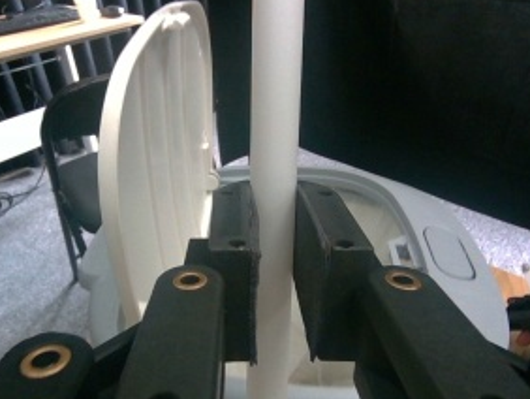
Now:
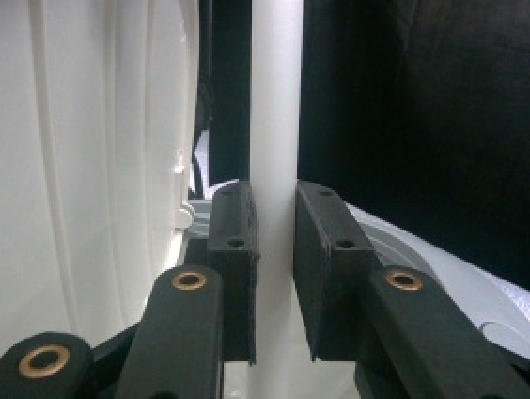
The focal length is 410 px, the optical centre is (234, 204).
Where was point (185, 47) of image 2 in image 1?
[201, 58]
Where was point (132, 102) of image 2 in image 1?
[176, 104]
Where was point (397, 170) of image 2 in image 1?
[399, 130]
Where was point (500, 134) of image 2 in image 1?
[495, 84]
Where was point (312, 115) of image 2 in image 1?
[313, 86]
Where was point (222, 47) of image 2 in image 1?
[219, 30]
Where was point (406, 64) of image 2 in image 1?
[398, 26]
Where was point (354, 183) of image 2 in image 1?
[359, 147]
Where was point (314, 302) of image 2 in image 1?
on the gripper
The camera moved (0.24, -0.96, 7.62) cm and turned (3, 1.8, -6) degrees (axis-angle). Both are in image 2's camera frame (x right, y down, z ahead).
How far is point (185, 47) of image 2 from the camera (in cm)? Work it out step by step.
Match in image 1: (201, 58)
Lens distortion: small
Without the rotation = (201, 58) rotated by (-3, -1.8, 6) degrees = (203, 78)
Disparity in y = 78 − 47 = 31 px
Pixels from centre = 78 − 204 = -126 px
Depth = (focal length × move down − pixels from centre × move ahead) ÷ disparity = (410 × (-0.96) − (-126) × 7.62) ÷ 31 = (-393.6 − (-960.12)) ÷ 31 = 566.52 ÷ 31 = 18.3 cm
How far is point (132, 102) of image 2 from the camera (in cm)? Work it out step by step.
Match in image 1: (176, 104)
Lens distortion: small
Without the rotation = (176, 104) rotated by (-3, -1.8, 6) degrees = (173, 120)
Disparity in x = 173 − 132 = 41 px
Pixels from centre = 173 − 234 = -61 px
Depth = (focal length × move right − pixels from centre × move ahead) ÷ disparity = (410 × 0.24 − (-61) × 7.62) ÷ 41 = (98.4 − (-464.82)) ÷ 41 = 563.22 ÷ 41 = 13.7 cm
